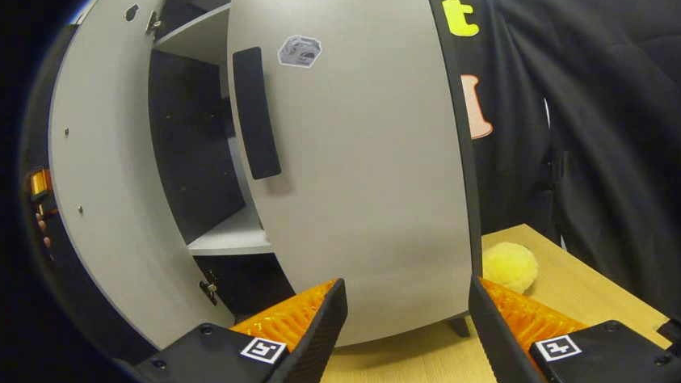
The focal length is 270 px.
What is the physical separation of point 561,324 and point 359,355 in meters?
0.413

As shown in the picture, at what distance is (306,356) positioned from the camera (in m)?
0.081

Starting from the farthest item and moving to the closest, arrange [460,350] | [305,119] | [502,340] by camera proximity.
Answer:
[460,350]
[305,119]
[502,340]

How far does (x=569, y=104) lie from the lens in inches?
24.82

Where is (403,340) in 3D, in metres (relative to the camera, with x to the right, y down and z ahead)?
(0.091, 0.305, 0.381)

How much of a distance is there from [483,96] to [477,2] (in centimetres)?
65.7

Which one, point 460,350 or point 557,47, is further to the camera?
point 557,47

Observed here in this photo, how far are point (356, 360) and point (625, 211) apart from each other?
0.895 m

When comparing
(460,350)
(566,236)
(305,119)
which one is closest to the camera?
(305,119)

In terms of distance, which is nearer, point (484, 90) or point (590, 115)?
point (590, 115)

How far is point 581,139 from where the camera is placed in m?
0.612

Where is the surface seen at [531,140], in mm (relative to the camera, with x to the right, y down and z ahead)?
(808, -249, 867)

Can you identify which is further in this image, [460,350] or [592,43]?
[592,43]

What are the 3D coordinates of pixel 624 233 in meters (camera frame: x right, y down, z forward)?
(0.872, 0.183, 0.428)

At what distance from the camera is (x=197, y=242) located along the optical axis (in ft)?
2.034

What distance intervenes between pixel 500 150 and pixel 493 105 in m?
0.238

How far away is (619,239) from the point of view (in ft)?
1.488

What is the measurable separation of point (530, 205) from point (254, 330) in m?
1.230

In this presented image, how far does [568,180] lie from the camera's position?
738mm

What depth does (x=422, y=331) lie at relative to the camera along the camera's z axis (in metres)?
0.388

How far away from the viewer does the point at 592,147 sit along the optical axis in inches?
22.15

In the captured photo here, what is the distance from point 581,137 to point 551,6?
2.207 feet

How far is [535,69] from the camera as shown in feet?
2.453
